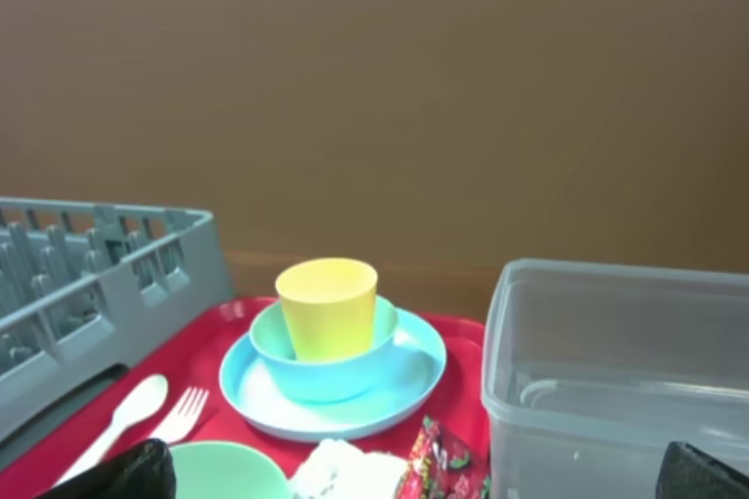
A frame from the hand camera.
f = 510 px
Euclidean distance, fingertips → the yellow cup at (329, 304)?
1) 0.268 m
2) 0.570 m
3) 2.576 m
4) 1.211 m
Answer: 1) 0.268 m
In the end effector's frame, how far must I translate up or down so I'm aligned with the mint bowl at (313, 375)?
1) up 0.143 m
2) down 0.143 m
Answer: 2) down 0.143 m
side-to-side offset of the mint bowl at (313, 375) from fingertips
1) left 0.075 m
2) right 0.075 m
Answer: 1) left 0.075 m
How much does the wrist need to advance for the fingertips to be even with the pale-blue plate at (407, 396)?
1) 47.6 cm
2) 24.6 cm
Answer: 2) 24.6 cm
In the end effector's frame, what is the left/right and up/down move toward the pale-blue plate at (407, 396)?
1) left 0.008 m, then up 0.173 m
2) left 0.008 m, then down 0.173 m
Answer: 2) left 0.008 m, then down 0.173 m
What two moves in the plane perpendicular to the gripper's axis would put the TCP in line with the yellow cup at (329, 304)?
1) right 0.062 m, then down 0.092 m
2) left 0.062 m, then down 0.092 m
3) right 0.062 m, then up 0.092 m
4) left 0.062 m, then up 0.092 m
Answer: 2) left 0.062 m, then down 0.092 m
